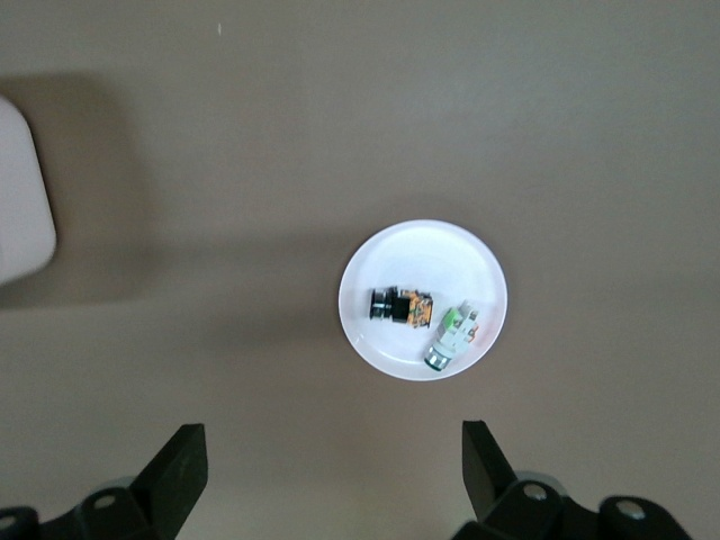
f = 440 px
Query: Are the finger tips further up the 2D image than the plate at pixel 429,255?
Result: no
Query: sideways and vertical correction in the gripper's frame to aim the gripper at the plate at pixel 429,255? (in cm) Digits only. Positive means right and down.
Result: 8.7, -4.0
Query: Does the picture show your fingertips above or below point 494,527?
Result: above
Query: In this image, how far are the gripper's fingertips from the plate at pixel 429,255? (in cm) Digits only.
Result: 33.4
